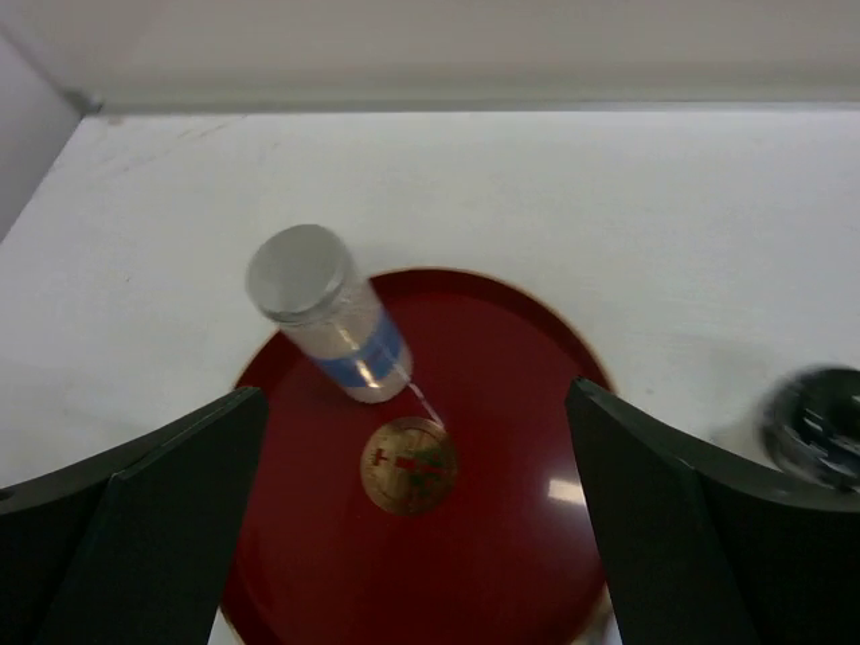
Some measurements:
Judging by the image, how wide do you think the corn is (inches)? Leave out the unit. can't see any corn
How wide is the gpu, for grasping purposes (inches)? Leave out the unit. not in this picture
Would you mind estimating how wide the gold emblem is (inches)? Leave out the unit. 2.8
